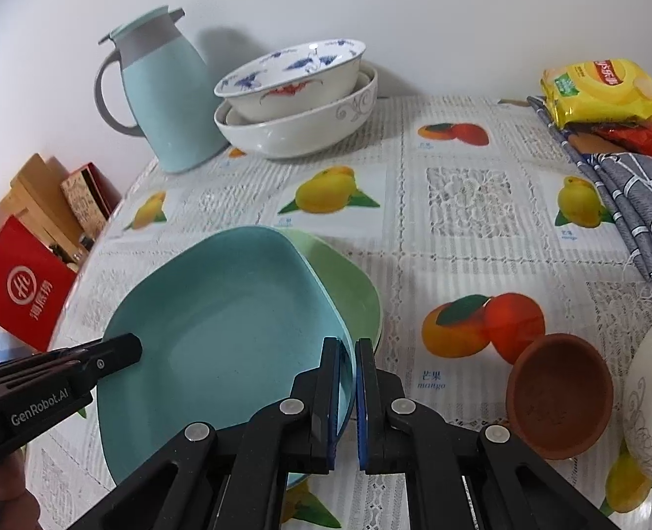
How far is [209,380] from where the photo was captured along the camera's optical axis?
5.83 inches

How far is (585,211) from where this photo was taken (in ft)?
0.652

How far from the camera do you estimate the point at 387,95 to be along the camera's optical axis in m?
0.394

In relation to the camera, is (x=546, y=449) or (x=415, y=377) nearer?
(x=546, y=449)

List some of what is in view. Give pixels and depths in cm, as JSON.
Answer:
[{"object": "pale blue jug", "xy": [164, 97], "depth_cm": 30.1}]

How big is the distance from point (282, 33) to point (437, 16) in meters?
0.216

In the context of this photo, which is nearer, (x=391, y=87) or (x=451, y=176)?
(x=451, y=176)

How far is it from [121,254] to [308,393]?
0.333 metres

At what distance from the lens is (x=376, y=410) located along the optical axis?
0.075 meters

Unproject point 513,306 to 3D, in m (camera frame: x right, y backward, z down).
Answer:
(0.123, -0.172, 0.027)

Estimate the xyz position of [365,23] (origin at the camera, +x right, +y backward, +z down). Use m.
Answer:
(0.046, -0.314, -0.328)

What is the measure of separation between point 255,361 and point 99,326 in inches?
9.02

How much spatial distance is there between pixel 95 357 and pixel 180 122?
0.323 m

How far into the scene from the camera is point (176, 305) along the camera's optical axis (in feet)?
0.559

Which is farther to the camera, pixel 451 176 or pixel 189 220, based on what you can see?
pixel 189 220

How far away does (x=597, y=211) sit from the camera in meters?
0.196

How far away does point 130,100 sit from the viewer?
0.296 m

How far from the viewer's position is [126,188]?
62.0cm
